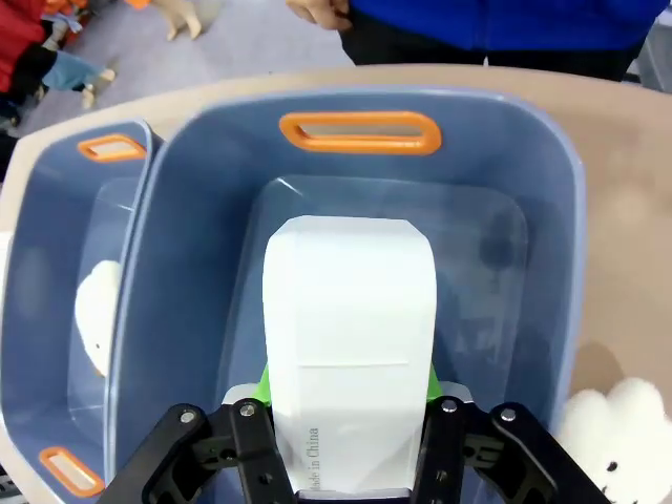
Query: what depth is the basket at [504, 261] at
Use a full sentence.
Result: Looking through the camera, the basket at [504, 261] is about 20.0 cm away.
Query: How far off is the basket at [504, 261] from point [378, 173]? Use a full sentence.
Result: distance from point [378, 173] to the basket at [504, 261] is roughly 9.1 cm
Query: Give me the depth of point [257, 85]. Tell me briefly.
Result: Looking through the camera, point [257, 85] is about 30.0 cm away.
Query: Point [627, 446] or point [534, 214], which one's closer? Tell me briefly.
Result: Depth-wise, of point [534, 214] and point [627, 446], the nearer is point [627, 446].
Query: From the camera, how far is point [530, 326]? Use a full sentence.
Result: The distance from the camera to point [530, 326] comes out to 16.0 cm.
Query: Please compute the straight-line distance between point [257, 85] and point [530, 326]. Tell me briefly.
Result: Point [257, 85] and point [530, 326] are 27.8 cm apart.
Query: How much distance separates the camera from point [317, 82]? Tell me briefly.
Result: The depth of point [317, 82] is 27.7 cm.
